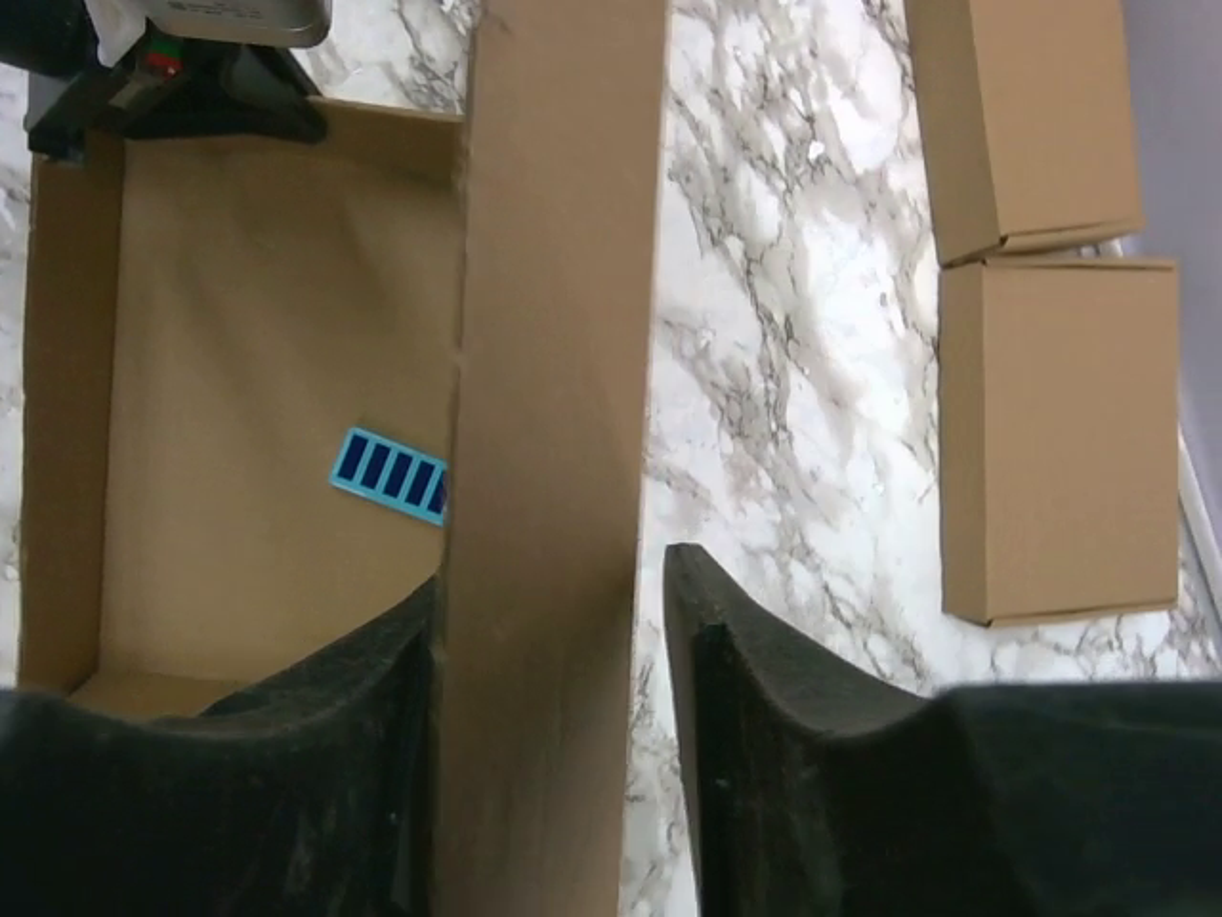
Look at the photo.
Measure longest side of the box at (1058, 348). Tell me briefly.
Answer:
It comes to about 20.1 centimeters.
Width of the box at (1058, 348) greater than 6 centimeters?
Answer:
yes
dist the box at (1058, 348) to the cardboard at (426, 281)? Tell me briefly.
Answer:
34.0 centimeters or so.
Give me the depth of the box at (1058, 348). Tell me briefly.
Answer:
Estimated at 41.1 centimeters.
